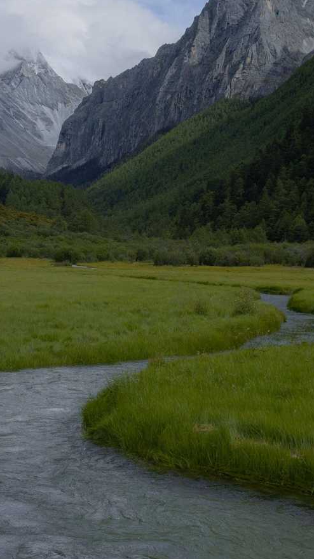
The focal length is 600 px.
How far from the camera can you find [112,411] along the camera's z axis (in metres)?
16.4

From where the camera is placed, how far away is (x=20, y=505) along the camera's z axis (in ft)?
36.3

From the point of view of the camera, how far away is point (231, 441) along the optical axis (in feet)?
44.2

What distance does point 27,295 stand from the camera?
4880cm

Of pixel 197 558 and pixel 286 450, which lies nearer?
pixel 197 558

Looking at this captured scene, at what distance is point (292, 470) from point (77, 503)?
4344mm

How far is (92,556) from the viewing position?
362 inches

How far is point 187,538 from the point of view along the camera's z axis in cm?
985

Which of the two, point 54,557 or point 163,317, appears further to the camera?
point 163,317

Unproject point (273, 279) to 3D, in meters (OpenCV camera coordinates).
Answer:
(15.39, 0.04, 79.25)

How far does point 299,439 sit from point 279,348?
13337mm

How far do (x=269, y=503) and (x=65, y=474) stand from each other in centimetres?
431

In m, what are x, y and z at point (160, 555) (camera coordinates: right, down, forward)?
(0.05, 4.19, 9.26)

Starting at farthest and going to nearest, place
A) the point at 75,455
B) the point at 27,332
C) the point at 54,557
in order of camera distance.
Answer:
the point at 27,332
the point at 75,455
the point at 54,557

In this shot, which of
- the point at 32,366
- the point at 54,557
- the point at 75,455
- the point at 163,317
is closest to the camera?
the point at 54,557

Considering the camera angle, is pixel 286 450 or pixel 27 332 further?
pixel 27 332

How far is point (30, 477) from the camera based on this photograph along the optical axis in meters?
12.5

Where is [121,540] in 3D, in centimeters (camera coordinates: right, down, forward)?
(-58, 418, 975)

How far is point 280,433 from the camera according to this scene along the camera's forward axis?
13.6 meters

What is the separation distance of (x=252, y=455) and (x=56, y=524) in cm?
464

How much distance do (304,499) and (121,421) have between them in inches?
218

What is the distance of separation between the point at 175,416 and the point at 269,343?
57.8 feet

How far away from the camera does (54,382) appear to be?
74.9 feet
